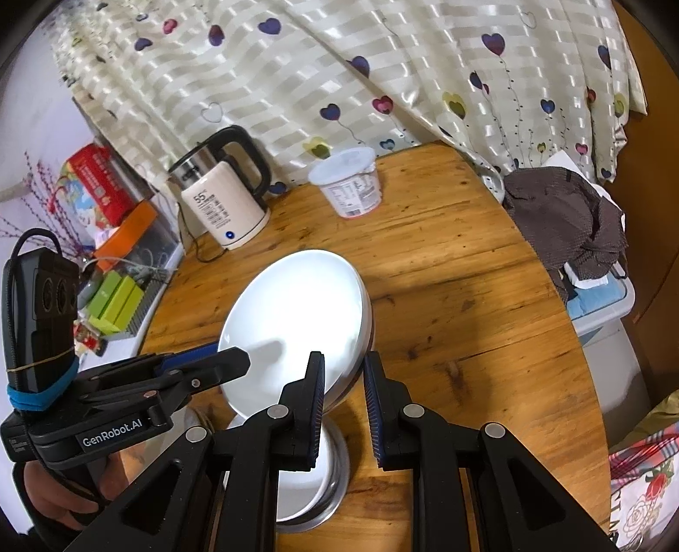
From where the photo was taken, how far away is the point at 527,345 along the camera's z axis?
0.652ft

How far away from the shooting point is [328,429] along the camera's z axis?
0.622ft

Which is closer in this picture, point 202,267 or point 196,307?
point 196,307

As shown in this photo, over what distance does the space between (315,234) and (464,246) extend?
25.4 cm

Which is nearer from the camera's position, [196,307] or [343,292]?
[343,292]

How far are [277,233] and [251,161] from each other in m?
0.186

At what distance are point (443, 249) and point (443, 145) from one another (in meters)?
0.341

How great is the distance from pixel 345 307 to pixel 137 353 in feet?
2.192

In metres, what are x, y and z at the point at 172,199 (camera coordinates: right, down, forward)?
(-0.451, -0.213, 0.600)

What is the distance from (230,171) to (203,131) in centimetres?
15.7

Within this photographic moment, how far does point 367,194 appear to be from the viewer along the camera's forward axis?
0.412 m

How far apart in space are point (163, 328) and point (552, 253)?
907 mm

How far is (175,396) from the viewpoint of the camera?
0.345 feet

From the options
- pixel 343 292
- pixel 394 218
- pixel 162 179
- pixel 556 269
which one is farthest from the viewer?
pixel 162 179

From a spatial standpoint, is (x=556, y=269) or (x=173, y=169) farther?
(x=556, y=269)

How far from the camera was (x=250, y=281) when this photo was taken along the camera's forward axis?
45.3 cm

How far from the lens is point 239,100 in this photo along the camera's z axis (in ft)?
1.627

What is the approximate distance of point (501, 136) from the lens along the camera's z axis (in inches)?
19.61

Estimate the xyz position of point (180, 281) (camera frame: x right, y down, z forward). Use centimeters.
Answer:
(-41.2, 0.9, 60.5)

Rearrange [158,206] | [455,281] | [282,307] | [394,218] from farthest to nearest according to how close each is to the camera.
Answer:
1. [158,206]
2. [394,218]
3. [455,281]
4. [282,307]

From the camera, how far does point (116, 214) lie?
59.7 centimetres

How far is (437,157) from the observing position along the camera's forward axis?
19.06 inches

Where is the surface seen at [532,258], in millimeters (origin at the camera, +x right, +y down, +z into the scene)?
(225, -24, 253)
